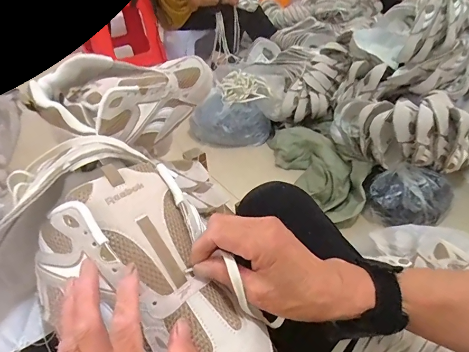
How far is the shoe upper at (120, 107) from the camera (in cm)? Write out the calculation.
Opposite edges: (27, 90), (208, 93)
Physical size ≈ 24.9 cm
Apparent size = √((208 − 27)² + (93 − 90)²) = 181 px
Focal length ≈ 340 px
Distance = focal length × physical size ÷ apparent size = 340 × 24.9 ÷ 181 = 46.8 cm
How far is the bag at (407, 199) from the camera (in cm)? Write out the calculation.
Opposite edges: (365, 195), (453, 195)
Physical size ≈ 27.3 cm
Apparent size = 453 − 365 = 88 px
Distance = focal length × physical size ÷ apparent size = 340 × 27.3 ÷ 88 = 105.5 cm
